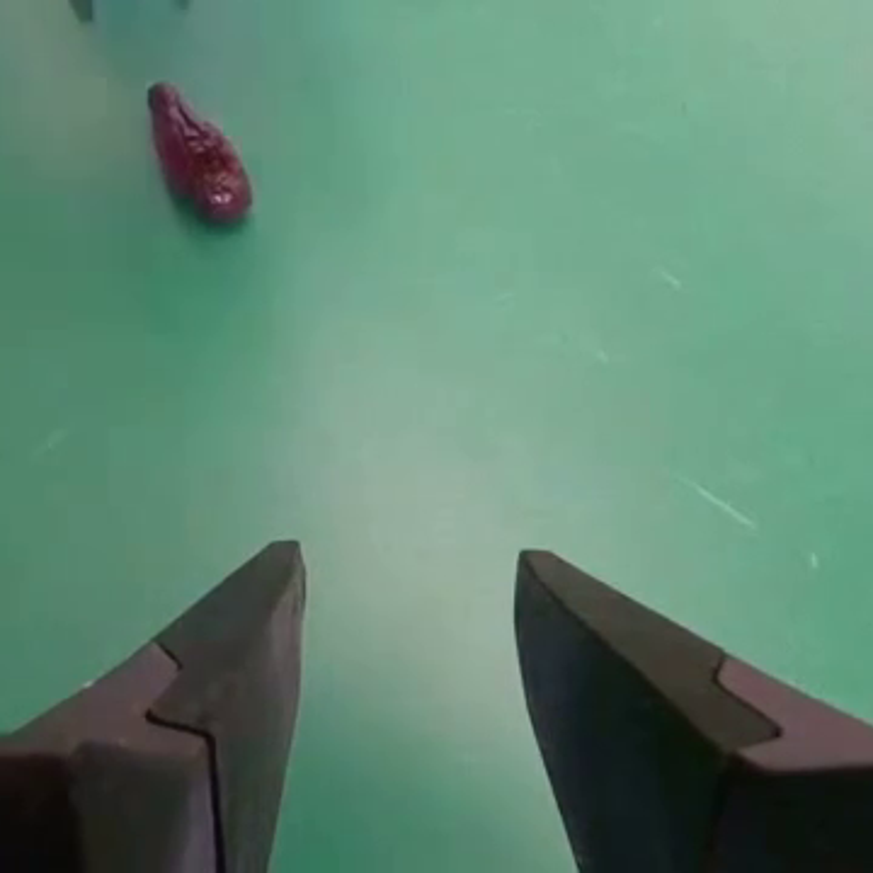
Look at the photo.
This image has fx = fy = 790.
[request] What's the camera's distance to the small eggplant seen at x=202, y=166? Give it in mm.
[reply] 245 mm
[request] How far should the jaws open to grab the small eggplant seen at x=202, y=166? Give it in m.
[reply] 0.022 m
